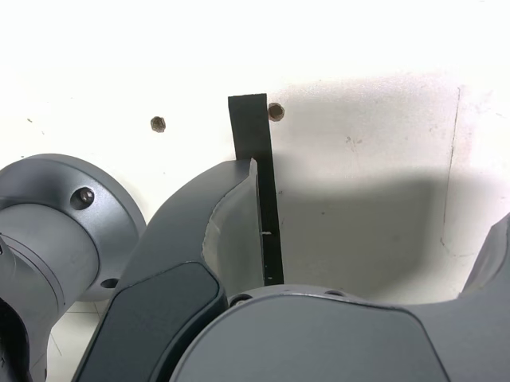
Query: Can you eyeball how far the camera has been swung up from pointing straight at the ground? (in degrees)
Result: 25 deg
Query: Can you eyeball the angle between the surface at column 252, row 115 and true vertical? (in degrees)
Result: 90 deg
